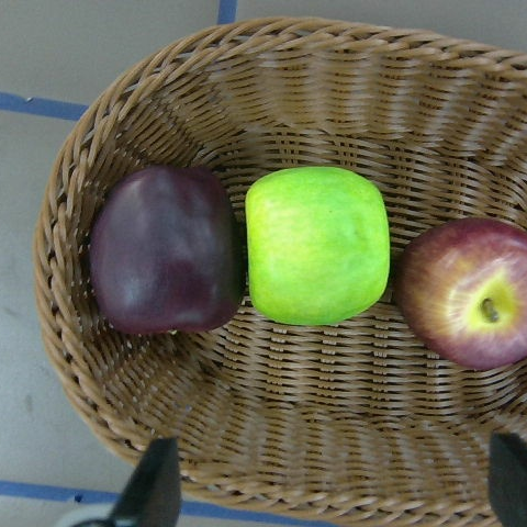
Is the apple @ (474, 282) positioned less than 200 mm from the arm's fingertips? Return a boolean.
true
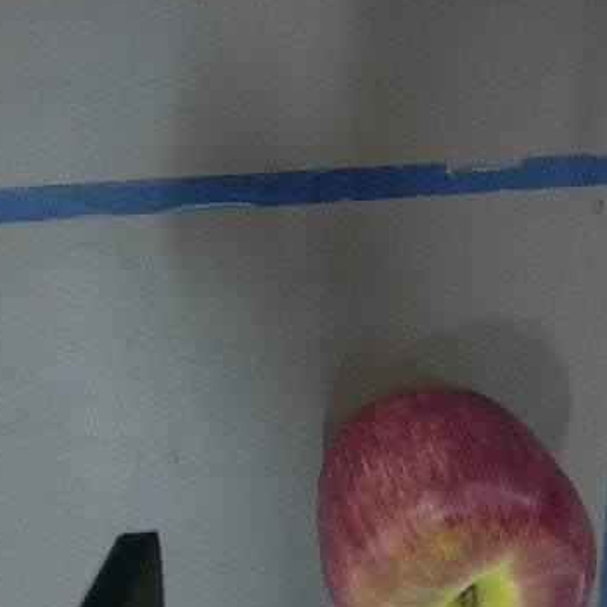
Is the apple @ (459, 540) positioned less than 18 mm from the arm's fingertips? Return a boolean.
false
